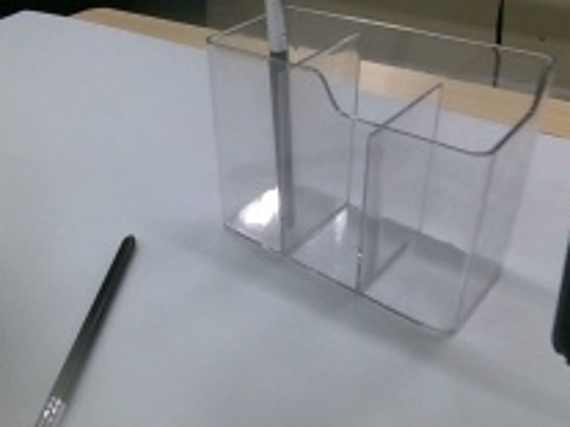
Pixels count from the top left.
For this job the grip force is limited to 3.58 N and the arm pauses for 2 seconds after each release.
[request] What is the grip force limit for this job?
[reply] 3.58 N
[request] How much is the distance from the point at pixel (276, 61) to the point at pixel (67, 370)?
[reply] About 14.6cm apart.
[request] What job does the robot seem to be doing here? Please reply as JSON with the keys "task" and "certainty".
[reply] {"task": "putting pen-like items into a desk organizer", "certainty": "likely, but not confirmed by a single photo"}
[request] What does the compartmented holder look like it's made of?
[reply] It looks like it's made of clear plastic, probably acrylic.
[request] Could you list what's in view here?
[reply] There is a divided holder with a slim stick-like item standing in it, another slim dark item lying on a pale surface, and part of a dark object at the right edge.
